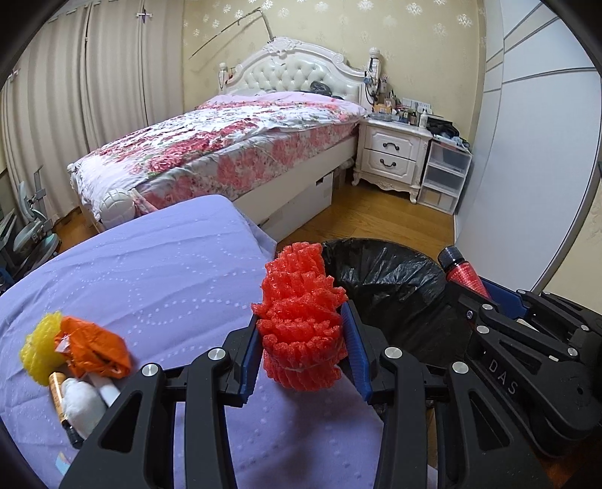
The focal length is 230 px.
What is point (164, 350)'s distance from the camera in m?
0.15

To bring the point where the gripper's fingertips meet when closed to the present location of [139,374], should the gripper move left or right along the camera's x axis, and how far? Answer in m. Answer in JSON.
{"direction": "left", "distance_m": 0.058}

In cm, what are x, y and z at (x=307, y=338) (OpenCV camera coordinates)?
(0.2, 3.6, 9.3)

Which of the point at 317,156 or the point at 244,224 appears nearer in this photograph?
the point at 244,224

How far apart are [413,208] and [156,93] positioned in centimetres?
312.8

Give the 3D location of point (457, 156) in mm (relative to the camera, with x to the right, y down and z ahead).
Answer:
(1093, -690, 1278)

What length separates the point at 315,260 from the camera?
0.382ft

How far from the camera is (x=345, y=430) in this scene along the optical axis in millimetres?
109

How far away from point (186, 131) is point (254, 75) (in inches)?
69.47

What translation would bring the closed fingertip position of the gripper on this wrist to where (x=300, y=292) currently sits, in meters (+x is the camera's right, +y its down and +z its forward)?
(-0.001, -0.017, -0.025)

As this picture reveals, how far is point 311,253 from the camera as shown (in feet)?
0.39

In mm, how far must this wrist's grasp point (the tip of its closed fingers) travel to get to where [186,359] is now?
99

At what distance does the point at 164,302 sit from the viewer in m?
0.18

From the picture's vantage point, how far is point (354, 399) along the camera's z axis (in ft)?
0.41

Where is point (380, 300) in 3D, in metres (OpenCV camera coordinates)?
(0.121, 0.076, 0.351)

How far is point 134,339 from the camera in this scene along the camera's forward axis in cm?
14.8

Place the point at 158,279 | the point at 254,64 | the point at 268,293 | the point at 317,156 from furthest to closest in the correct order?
1. the point at 254,64
2. the point at 317,156
3. the point at 158,279
4. the point at 268,293

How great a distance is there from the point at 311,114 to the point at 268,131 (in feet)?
1.32

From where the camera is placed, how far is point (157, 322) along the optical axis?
164 mm

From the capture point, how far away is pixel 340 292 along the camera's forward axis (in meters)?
0.11

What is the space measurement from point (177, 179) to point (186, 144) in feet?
0.58

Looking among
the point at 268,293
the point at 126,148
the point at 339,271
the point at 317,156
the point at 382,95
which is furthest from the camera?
the point at 382,95

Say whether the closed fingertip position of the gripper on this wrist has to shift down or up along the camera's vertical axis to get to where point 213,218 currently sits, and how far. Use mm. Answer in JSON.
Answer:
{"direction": "up", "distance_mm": 79}

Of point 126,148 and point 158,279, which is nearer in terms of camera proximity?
point 158,279

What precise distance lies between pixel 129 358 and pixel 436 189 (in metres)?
1.86

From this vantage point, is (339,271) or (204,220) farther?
(339,271)

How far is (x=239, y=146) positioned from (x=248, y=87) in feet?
6.59
